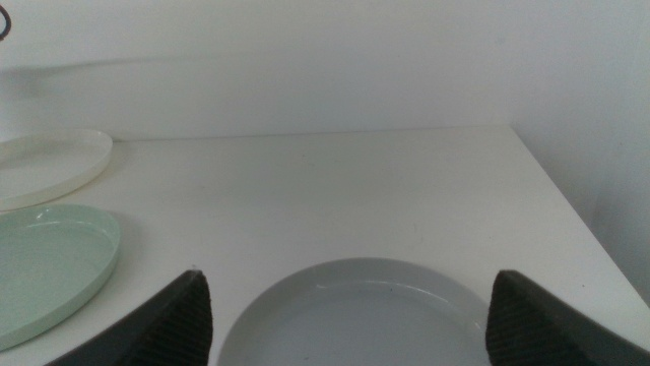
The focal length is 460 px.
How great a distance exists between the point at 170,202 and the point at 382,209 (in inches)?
8.82

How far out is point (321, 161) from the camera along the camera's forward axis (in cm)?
56.5

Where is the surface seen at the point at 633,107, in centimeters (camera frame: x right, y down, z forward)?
(39.3, -9.5, 58.8)

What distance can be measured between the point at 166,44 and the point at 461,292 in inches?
18.52

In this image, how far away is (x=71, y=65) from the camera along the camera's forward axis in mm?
606

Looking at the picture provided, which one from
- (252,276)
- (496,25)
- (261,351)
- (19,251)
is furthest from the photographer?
(496,25)

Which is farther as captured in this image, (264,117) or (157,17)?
(264,117)

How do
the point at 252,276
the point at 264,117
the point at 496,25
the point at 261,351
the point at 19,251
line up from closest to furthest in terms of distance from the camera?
the point at 261,351 < the point at 252,276 < the point at 19,251 < the point at 496,25 < the point at 264,117

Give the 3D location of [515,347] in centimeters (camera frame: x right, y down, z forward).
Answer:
(4.2, 3.7, 10.3)

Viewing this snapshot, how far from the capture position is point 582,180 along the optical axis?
0.677 metres

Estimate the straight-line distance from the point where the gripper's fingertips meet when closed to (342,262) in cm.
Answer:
25.3

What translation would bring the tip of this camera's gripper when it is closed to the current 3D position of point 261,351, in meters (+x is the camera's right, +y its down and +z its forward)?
(-0.050, 0.084, 0.195)

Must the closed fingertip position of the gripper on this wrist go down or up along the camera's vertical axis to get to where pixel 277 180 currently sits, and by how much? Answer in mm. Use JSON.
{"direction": "up", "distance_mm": 33}

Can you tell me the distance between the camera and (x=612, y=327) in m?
0.322

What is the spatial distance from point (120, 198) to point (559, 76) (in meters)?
0.557

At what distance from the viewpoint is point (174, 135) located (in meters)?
0.653

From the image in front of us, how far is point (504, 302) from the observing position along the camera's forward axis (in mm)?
108

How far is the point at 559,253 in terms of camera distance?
0.399m

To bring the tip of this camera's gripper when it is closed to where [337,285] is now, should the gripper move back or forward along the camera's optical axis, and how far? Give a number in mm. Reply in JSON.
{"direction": "forward", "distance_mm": 244}

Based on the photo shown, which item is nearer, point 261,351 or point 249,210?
point 261,351

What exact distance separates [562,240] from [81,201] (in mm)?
485

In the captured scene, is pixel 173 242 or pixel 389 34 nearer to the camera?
pixel 173 242

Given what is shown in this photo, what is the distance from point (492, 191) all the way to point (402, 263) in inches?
7.12

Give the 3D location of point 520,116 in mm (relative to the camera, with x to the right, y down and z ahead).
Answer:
(267, -90, 631)

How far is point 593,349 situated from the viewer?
3.11 inches

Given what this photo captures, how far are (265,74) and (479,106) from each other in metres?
0.292

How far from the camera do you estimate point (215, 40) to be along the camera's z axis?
586mm
